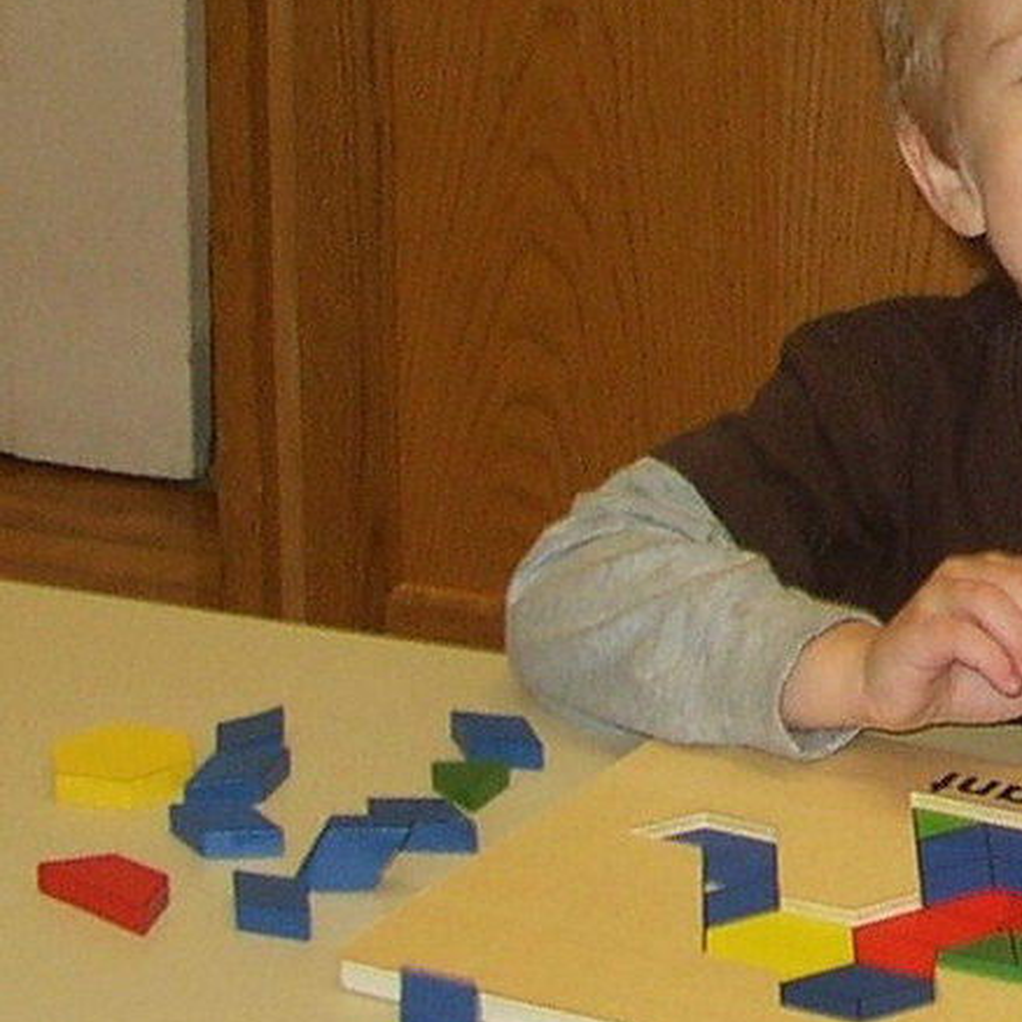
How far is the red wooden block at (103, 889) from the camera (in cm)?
181.3
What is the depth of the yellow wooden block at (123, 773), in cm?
191.0
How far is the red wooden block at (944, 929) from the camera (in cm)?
177.2
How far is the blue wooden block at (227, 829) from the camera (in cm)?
186.2
